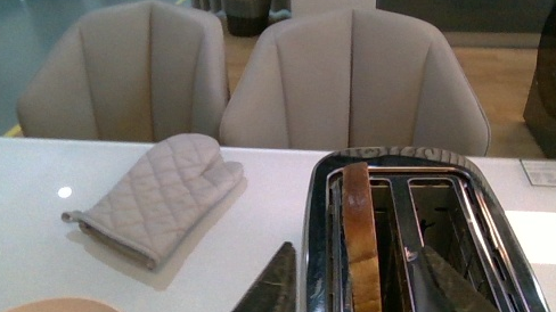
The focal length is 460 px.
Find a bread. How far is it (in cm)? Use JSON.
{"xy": [359, 230], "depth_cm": 28.7}
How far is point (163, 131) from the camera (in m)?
1.017
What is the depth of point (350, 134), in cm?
93.5
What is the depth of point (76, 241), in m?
0.593
